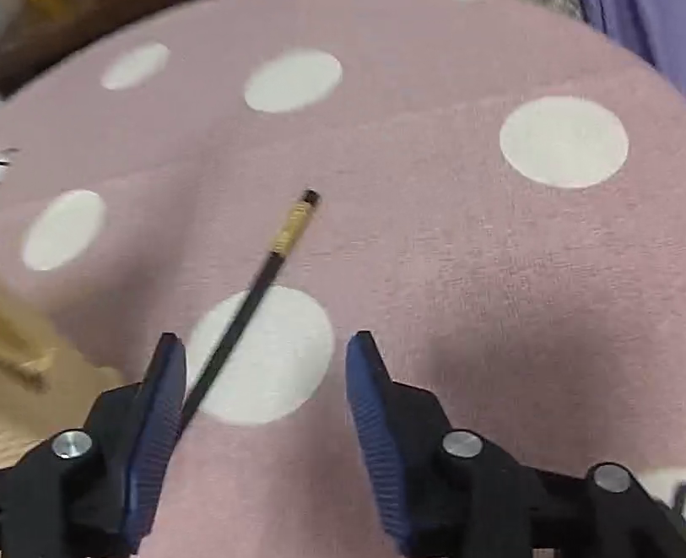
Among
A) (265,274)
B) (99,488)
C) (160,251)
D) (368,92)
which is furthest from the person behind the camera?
(368,92)

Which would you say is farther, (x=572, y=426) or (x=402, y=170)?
(x=402, y=170)

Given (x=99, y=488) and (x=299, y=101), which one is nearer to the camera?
(x=99, y=488)

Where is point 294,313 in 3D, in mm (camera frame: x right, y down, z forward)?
(-22, 16, 238)

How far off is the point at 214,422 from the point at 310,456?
47 mm

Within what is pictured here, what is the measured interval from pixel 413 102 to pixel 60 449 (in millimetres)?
275

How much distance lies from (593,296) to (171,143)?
0.927 ft

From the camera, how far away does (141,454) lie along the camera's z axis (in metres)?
0.08

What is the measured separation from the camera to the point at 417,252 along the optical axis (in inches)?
9.41

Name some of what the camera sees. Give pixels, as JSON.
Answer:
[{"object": "gold band", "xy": [292, 230]}]

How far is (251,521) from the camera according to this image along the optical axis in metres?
0.19

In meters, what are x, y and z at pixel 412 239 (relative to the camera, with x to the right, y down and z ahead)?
(0.033, -0.018, 0.244)

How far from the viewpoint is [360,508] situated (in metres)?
0.18

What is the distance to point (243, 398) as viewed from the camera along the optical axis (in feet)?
0.72

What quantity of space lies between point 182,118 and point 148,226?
0.10 metres

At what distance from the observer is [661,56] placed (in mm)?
515

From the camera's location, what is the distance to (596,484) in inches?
2.87

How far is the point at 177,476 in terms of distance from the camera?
20.5 cm
